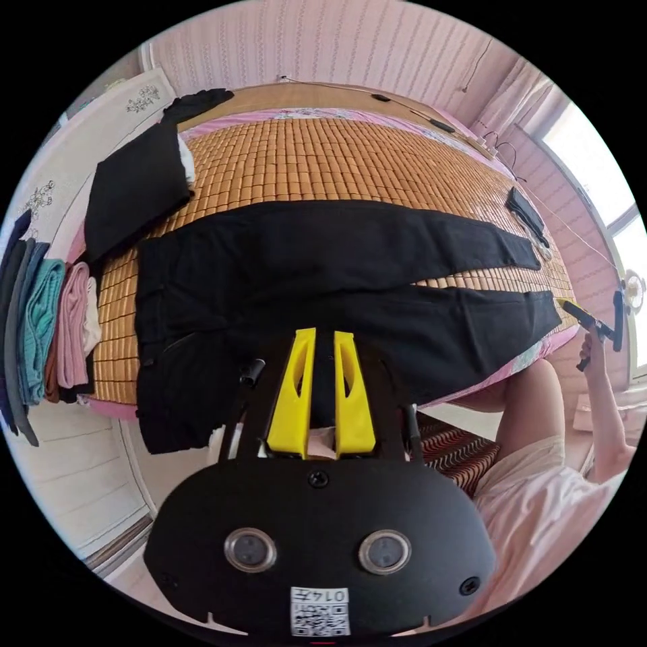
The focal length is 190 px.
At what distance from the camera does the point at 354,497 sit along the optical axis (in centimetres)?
4.1

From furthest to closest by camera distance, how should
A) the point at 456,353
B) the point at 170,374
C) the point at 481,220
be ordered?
the point at 481,220 → the point at 456,353 → the point at 170,374

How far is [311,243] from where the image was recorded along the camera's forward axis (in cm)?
27.7

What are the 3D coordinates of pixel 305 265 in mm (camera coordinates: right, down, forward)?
(-29, -94, 268)

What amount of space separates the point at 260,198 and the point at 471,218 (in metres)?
0.51

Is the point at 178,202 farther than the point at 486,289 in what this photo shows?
No

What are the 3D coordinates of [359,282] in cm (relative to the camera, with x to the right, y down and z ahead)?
(5.1, -7.1, 27.4)

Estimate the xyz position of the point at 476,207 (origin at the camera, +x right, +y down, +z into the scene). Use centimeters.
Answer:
(43.7, -35.4, 37.3)

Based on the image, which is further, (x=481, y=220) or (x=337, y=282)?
(x=481, y=220)

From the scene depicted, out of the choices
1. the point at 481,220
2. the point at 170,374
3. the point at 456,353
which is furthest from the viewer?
the point at 481,220

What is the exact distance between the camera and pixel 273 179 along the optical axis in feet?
1.02

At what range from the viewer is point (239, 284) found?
0.25m

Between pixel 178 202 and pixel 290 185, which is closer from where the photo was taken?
pixel 178 202

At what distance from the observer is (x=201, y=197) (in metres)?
0.29

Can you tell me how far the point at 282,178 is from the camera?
0.32 m

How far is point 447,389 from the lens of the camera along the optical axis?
0.27m

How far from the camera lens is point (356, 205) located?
12.20 inches

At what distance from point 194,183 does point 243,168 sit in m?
0.12

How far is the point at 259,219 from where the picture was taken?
0.28m

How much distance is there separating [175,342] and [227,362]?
0.09 metres

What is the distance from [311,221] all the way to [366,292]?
0.496 feet

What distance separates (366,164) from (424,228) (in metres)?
0.23

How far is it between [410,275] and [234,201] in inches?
13.97
